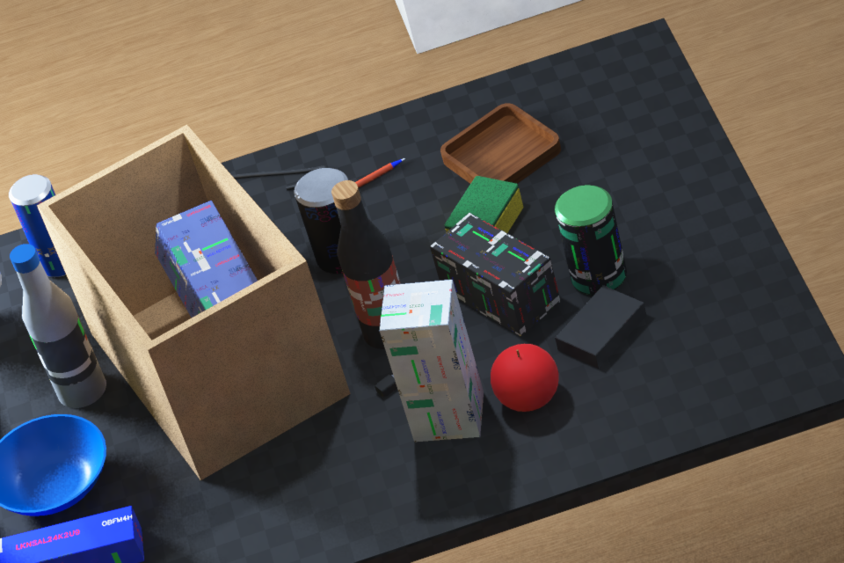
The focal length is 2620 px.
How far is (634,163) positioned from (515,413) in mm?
413

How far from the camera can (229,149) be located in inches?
173.59

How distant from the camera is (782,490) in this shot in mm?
3659

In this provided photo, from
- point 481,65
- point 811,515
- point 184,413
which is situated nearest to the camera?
point 184,413

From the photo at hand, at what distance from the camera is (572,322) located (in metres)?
3.003

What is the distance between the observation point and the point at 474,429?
293.1 cm

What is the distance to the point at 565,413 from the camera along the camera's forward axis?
2.940 meters

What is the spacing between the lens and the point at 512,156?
3251 mm

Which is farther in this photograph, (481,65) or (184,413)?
(481,65)

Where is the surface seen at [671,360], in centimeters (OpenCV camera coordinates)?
(28.1, 8.9, 296.3)

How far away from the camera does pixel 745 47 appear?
432.4 cm

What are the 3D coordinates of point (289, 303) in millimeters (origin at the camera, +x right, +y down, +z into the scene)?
(-146, 24, 2897)

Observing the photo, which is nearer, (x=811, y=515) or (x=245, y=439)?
(x=245, y=439)

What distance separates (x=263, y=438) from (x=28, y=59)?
6.128 ft

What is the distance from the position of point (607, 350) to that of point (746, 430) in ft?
0.655

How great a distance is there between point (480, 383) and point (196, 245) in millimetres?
361

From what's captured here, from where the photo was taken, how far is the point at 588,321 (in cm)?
299.9

